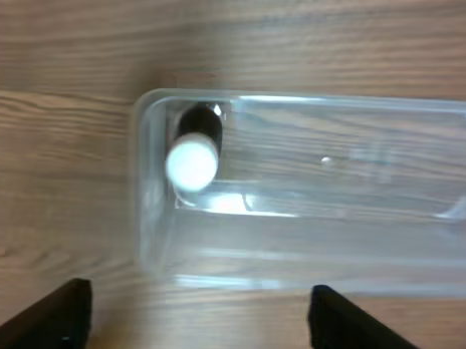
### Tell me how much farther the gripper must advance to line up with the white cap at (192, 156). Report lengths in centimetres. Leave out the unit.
9.9

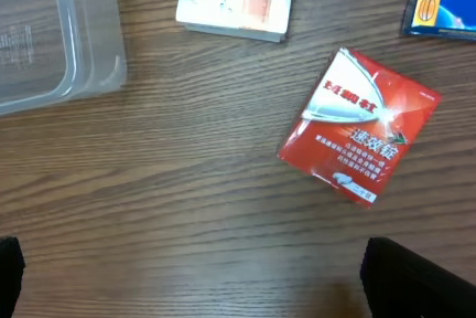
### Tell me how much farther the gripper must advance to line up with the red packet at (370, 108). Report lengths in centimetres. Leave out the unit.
14.7

